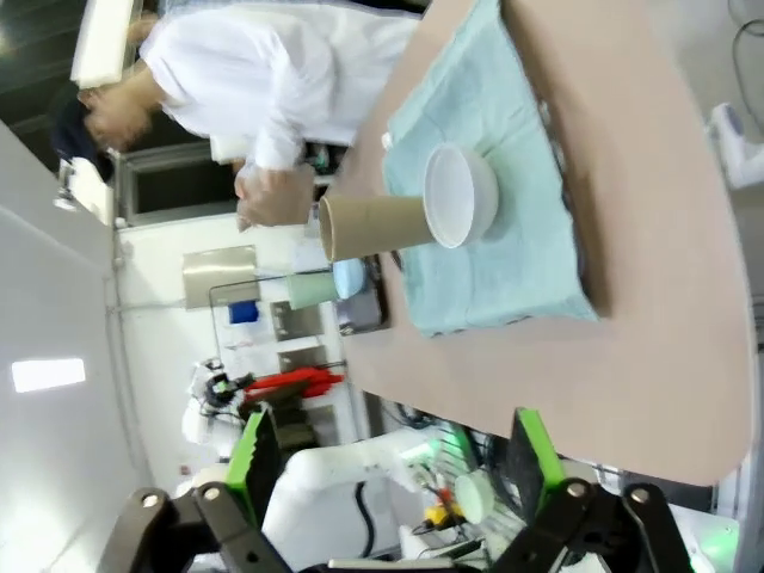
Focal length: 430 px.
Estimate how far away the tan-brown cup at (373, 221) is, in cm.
54.9
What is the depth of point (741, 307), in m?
0.21
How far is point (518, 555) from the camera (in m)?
0.08
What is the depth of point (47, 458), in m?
2.24
